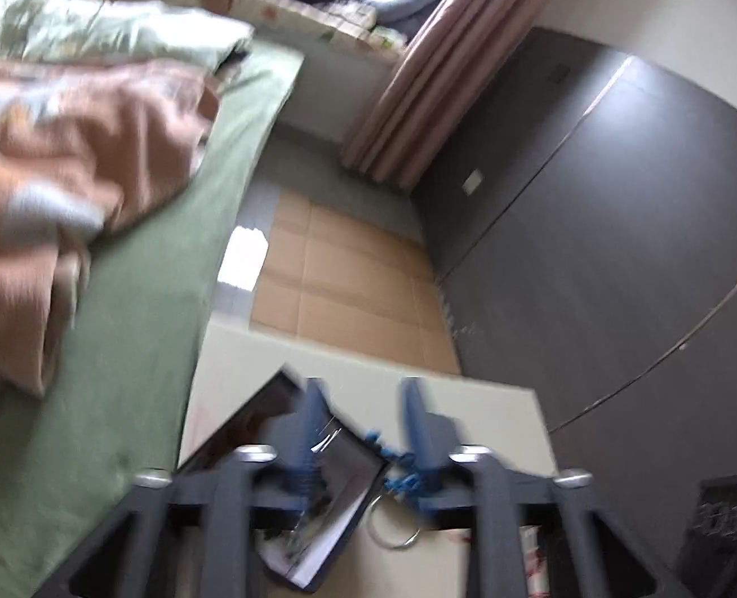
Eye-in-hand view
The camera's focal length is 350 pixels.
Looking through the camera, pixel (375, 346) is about 1.011 meters away.
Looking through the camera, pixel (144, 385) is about 0.218 meters away.
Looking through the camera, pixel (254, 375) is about 0.277 meters away.
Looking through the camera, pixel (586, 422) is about 0.661 meters away.
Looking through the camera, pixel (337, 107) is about 1.487 meters away.
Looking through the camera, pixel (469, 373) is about 1.082 meters away.
